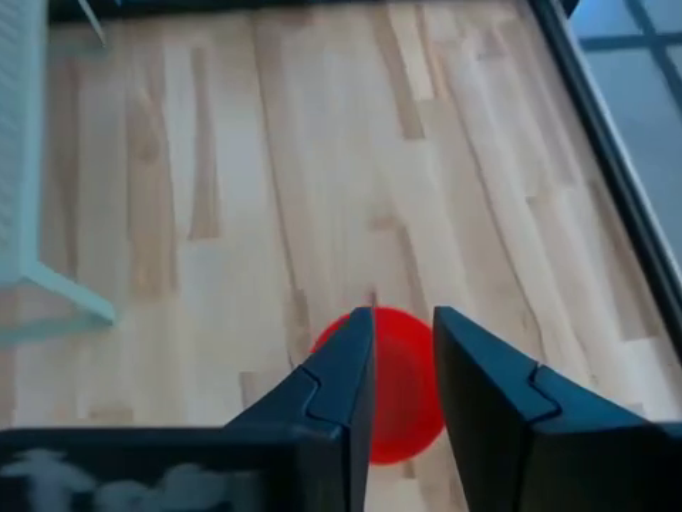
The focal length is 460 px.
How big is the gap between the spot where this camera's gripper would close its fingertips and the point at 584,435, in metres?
0.060

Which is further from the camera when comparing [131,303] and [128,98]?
[128,98]

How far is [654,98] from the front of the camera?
1.594 metres

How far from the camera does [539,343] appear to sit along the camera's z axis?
42.1 cm

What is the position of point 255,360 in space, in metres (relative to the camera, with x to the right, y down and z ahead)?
(-0.074, 0.090, 0.407)

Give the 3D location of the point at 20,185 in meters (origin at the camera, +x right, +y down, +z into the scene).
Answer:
(-0.205, -0.045, 0.308)

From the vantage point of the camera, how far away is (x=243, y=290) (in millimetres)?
429

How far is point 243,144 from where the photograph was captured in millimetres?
483

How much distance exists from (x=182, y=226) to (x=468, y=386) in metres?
0.408

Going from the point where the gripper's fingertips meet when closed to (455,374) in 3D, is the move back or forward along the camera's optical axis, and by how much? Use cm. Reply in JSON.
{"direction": "back", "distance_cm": 1.9}

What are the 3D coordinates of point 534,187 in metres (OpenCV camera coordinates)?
(0.206, -0.073, 0.480)

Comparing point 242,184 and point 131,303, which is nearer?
point 131,303

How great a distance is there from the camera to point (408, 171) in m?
0.481

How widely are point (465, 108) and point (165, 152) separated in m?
0.324

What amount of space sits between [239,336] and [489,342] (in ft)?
1.159

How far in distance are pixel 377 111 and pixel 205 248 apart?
0.765 feet

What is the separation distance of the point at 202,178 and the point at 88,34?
226 millimetres

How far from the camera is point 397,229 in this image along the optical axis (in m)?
0.456

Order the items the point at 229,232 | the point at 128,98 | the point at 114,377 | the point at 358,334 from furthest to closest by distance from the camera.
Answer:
the point at 128,98 > the point at 229,232 > the point at 114,377 > the point at 358,334

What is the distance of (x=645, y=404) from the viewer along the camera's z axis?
0.404 metres

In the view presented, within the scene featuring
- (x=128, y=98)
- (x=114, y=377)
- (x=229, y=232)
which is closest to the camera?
(x=114, y=377)

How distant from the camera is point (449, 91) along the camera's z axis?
52.0 centimetres

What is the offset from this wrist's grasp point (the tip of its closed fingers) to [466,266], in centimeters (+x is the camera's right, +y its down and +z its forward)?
(10.5, -0.8, 33.7)

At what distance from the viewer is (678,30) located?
1726 mm

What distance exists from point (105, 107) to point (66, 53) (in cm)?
8.8

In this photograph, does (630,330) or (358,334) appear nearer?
(358,334)

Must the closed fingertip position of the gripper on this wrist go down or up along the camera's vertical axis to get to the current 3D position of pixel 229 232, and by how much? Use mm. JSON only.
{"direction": "up", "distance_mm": 41}
